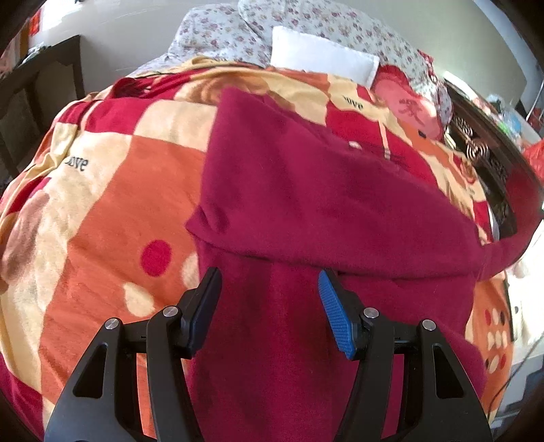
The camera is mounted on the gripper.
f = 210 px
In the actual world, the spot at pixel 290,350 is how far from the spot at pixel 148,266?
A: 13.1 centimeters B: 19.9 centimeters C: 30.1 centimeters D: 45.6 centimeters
A
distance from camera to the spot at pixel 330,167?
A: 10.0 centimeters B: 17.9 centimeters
B
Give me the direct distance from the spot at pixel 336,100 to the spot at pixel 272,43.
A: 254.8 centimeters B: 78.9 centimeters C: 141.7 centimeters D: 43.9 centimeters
D
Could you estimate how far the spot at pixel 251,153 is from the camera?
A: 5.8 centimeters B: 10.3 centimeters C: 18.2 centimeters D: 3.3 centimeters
C
